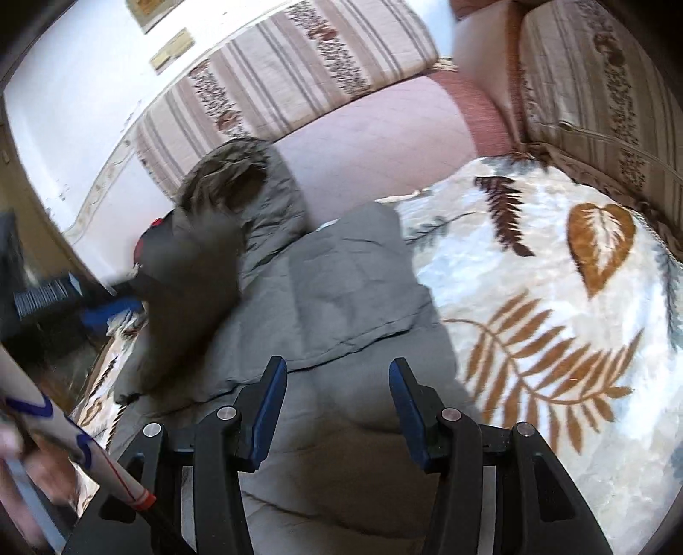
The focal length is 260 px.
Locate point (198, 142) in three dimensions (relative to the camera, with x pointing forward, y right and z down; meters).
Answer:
(0.470, -0.325, -0.353)

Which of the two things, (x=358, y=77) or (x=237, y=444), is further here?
(x=358, y=77)

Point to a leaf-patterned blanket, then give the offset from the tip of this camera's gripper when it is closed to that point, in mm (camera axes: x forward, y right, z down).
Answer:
[555, 299], offset (37, 184, -32)

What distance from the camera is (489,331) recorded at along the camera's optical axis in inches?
7.32

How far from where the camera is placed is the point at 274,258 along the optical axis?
15.75 inches

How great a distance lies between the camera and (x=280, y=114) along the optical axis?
1.484 feet

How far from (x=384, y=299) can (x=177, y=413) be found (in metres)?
0.261

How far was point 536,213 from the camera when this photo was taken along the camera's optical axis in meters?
0.240

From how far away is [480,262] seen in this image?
0.789 feet

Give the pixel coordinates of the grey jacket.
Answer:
(342, 299)

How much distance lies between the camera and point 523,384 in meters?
0.142

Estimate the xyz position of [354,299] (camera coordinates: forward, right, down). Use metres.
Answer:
(0.212, 0.013, 0.004)

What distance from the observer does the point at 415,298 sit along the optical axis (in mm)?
203

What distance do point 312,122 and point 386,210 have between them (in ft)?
1.110

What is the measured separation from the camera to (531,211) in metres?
0.247

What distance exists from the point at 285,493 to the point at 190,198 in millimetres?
476

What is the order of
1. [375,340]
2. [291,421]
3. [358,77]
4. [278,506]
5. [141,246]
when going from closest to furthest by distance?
1. [278,506]
2. [291,421]
3. [375,340]
4. [358,77]
5. [141,246]

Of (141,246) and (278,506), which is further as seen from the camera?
(141,246)

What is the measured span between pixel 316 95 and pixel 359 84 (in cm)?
9.3
